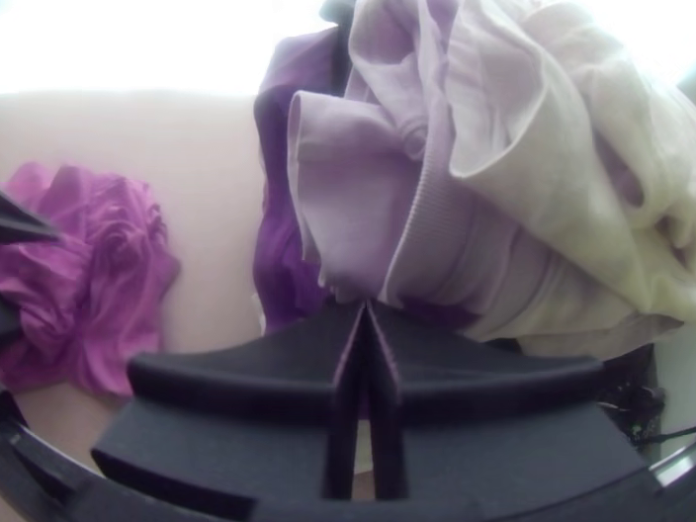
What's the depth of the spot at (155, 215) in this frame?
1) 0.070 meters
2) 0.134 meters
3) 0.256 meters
3)
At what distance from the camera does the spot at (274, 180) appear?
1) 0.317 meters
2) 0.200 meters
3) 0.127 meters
2)
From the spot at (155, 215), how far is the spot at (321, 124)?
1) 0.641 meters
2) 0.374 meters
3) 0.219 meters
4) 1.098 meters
3)
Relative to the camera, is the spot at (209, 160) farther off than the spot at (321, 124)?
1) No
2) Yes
2)
